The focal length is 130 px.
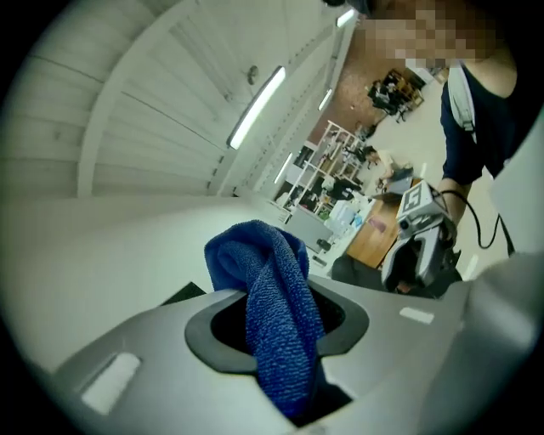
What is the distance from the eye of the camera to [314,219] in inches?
81.97

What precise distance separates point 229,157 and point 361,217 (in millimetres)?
2062

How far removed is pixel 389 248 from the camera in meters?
0.838

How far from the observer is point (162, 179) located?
1.068 m

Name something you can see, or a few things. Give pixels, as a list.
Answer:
- cloth (276, 314)

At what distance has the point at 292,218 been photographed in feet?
7.299

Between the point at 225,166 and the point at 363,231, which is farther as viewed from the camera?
the point at 225,166

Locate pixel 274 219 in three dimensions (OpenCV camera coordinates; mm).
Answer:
(2, 112, 2682)

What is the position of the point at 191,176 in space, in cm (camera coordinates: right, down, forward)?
(-105.8, -49.0, 144.9)

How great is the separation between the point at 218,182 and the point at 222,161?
12.75 inches

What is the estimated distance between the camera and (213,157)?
1645mm

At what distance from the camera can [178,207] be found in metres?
1.062

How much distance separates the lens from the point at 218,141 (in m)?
1.529

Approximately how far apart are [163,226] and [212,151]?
4.084 feet

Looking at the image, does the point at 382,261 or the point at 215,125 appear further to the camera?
the point at 215,125

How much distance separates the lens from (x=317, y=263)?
1678mm

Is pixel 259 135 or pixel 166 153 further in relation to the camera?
pixel 259 135

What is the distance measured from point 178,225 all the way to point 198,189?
3.383 ft
